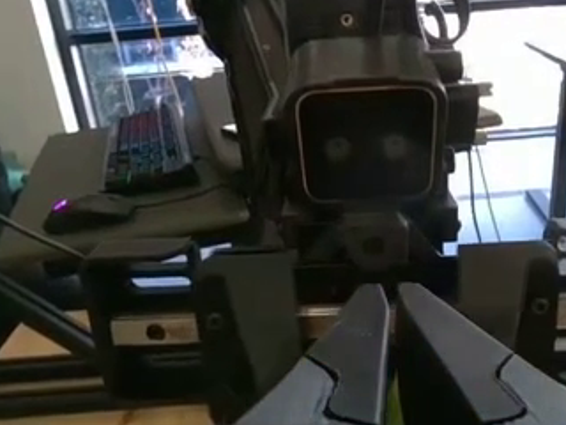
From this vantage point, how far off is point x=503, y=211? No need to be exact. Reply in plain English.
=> Close to 269 centimeters.
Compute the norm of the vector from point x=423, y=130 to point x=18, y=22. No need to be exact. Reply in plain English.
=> Close to 347 centimeters.
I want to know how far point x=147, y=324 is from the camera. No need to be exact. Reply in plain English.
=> It's 19 centimeters away.
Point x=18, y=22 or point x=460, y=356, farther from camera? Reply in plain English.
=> It's point x=18, y=22.
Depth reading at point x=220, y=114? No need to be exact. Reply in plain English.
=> The camera is 102 centimeters from point x=220, y=114.
